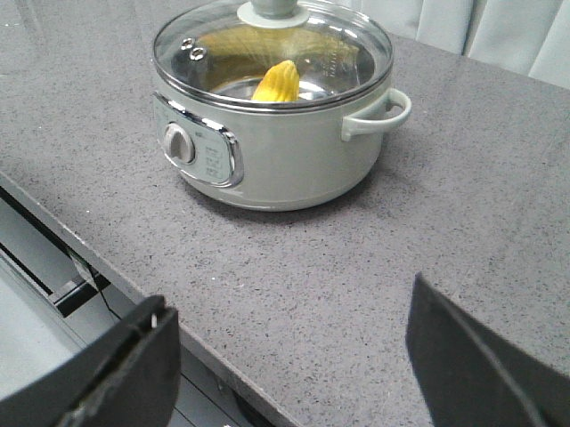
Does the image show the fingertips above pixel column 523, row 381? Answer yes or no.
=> yes
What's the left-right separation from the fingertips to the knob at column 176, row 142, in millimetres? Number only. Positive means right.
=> -102
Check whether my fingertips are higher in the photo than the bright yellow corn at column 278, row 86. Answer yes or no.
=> no
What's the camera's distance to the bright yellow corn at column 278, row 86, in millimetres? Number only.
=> 483
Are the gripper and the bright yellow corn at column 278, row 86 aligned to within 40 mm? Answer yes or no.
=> yes
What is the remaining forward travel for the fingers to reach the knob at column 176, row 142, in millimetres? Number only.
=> 297
